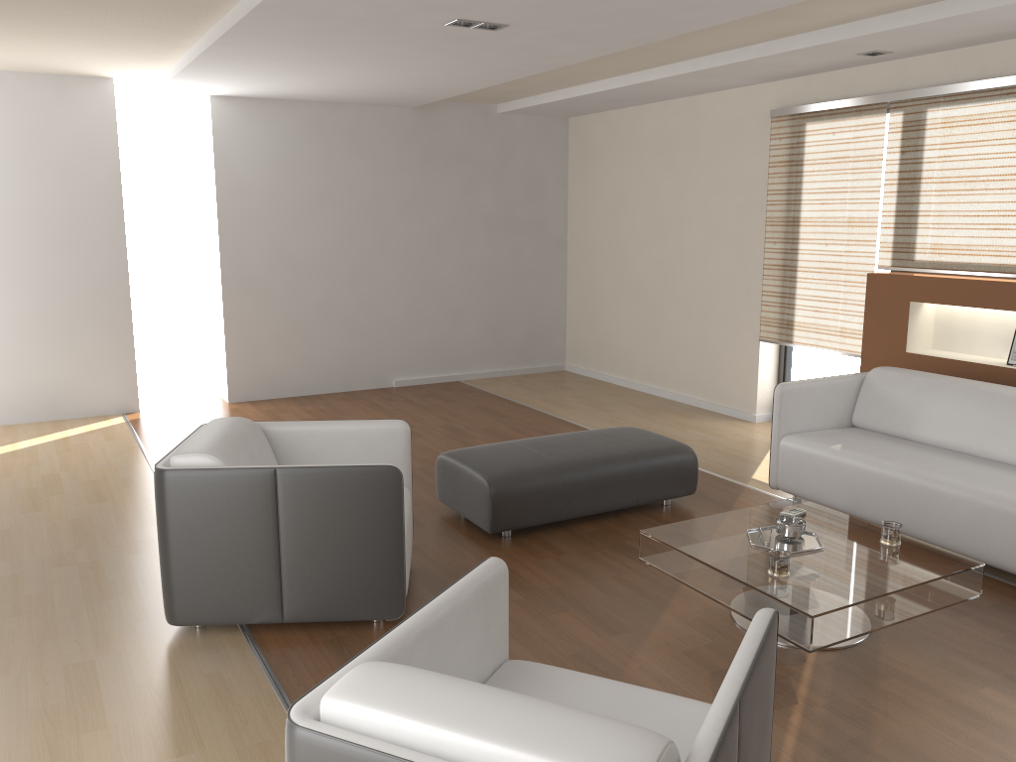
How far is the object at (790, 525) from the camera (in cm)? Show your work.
Opposite edges: (776, 525), (805, 525)
Actual span ~ 11.8 cm
Apparent span = 805 - 776 = 29 px
Focal length ~ 880 px
Depth = focal length * actual span / apparent span = 880 * 11.8 / 29 = 358.1 cm
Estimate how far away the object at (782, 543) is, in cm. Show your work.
Opposite edges: (747, 533), (823, 547)
Actual span ~ 30.4 cm
Apparent span = sqrt((823 - 747)**2 + (547 - 533)**2) = 77 px
Depth = focal length * actual span / apparent span = 880 * 30.4 / 77 = 347.4 cm
